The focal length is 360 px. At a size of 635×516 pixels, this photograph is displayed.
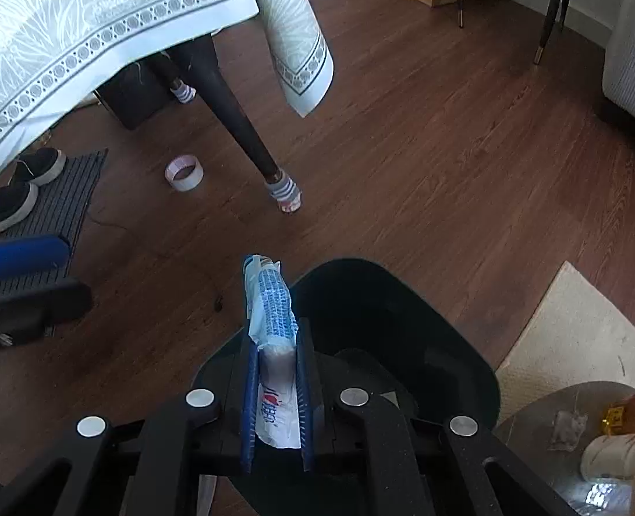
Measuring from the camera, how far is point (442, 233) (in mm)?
629

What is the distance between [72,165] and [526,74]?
4.529 ft

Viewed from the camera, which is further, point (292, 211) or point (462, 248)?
point (292, 211)

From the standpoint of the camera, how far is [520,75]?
0.81 metres

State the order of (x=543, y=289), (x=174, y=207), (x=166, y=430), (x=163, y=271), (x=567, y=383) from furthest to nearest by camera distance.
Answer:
(x=174, y=207), (x=163, y=271), (x=543, y=289), (x=567, y=383), (x=166, y=430)

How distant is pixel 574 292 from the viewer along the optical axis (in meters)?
0.54

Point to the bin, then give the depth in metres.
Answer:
(394,309), 0.354 metres

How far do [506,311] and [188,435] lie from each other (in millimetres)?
600

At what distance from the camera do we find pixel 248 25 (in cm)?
109.1

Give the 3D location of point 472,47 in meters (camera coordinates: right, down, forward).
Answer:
(0.495, -0.625, 0.882)

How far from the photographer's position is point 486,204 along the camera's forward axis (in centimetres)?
64.3

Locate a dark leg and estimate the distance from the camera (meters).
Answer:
(241, 133), 0.510 meters

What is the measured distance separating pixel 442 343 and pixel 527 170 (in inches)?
21.96

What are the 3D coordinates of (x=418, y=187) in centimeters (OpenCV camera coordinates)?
(20.2, -13.5, 67.9)

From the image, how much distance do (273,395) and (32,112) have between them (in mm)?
306

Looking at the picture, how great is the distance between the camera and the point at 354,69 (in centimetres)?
87.9

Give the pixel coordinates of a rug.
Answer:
(585,337)

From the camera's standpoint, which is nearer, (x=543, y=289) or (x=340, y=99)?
(x=543, y=289)

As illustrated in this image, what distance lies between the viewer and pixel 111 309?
0.64 meters

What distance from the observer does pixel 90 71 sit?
0.24 metres
